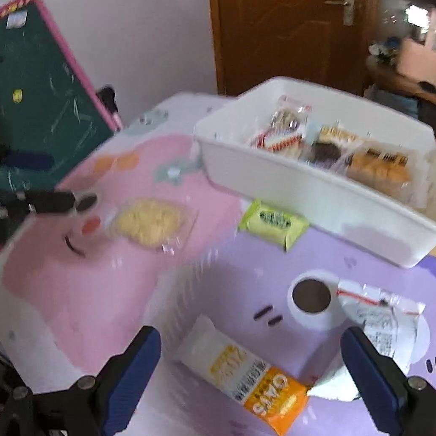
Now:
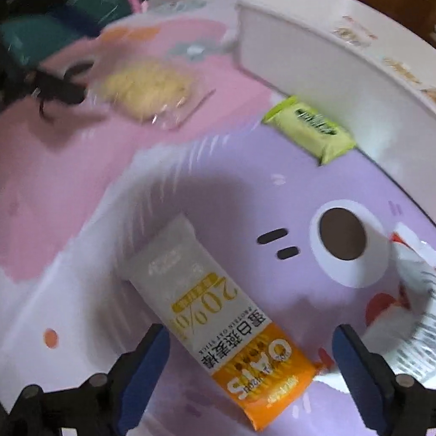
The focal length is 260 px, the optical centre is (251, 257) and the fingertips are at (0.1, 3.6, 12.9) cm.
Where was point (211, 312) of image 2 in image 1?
[233, 368]
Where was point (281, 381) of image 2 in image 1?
[286, 399]
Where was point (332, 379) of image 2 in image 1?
[322, 392]
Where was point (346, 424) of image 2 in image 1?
[344, 422]
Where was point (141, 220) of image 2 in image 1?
[176, 323]
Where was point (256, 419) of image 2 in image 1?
[278, 428]
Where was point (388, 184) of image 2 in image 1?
[341, 245]
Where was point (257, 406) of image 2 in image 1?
[275, 419]
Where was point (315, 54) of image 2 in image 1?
[260, 166]
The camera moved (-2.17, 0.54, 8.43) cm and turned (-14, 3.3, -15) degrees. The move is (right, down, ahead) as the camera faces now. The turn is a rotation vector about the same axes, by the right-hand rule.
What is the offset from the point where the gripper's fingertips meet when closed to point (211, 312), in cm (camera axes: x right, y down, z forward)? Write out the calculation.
Same point in image 1: (233, 368)
Lens distortion: too large to triangulate
Estimated depth: about 13.1 cm
Right of the camera = (x - centre x) * depth / focal length = (211 - 251) * 13.1 / 260 = -2.0 cm
Down from the camera = (y - centre y) * depth / focal length = (312 - 257) * 13.1 / 260 = 2.8 cm
From the fingertips = (right, down, depth) - fingertips = (-2.0, 2.8, 13.1) - (0.1, 3.6, 12.9) = (-2.1, -0.8, 0.2) cm
Would closing now pinch that exact spot? maybe
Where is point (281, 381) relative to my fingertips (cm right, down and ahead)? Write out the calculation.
Same point in image 1: (286, 399)
Lens distortion: too large to triangulate
Estimated depth: about 12.0 cm
Right of the camera: about 1.6 cm
Down from the camera: about 6.2 cm
From the fingertips = (right, down, depth) - fingertips = (1.6, 6.2, 12.0) - (0.1, 3.6, 12.9) = (1.5, 2.6, -0.9) cm
Would closing now pinch that exact spot? no
